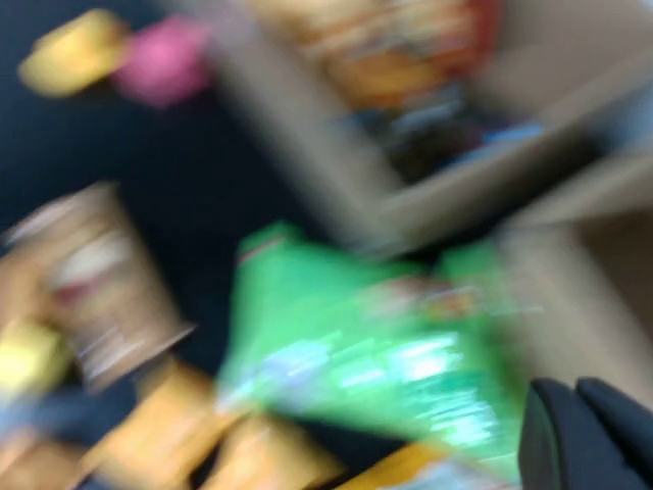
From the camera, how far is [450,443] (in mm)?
348

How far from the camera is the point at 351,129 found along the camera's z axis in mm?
466

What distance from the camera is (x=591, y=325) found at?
0.315m

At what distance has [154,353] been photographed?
0.432 m

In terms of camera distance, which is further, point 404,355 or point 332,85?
point 332,85

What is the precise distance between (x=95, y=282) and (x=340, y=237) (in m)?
0.178

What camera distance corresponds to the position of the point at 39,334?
17.03 inches

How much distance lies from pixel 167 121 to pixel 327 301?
0.203 metres

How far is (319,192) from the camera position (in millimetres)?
458

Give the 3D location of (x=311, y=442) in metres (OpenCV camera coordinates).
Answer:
(-0.008, 0.117, 0.393)

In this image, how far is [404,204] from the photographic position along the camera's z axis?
1.225ft

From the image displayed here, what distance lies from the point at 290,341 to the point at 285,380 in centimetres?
2.4

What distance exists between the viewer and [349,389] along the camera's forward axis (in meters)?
0.370

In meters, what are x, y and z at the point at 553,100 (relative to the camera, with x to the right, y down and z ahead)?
(0.170, -0.117, 0.464)

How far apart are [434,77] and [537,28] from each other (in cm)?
8.8

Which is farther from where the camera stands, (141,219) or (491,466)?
(141,219)

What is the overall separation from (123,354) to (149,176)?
136 mm

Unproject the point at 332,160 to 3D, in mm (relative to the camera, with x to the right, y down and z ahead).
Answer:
(5, -64, 402)

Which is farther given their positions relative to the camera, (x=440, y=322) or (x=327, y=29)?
(x=327, y=29)

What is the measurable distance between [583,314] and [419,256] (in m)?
0.137

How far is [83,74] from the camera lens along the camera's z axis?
49.3 centimetres
